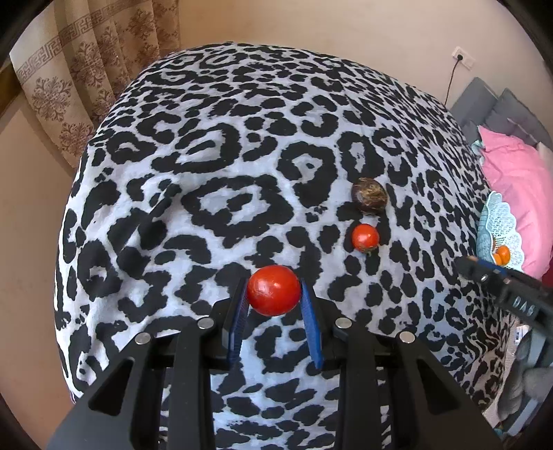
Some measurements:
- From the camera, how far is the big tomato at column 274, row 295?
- 0.104 m.
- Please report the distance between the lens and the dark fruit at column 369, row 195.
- 0.201 m.
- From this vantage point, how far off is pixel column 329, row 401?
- 0.144 m.
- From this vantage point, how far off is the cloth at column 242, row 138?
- 0.218 m.
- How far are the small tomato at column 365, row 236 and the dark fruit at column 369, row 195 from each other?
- 0.046 m.
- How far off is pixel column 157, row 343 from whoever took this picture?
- 0.067 m.
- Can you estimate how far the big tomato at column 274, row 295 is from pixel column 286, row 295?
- 0.006 m.
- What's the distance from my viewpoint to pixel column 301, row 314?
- 0.173 m.
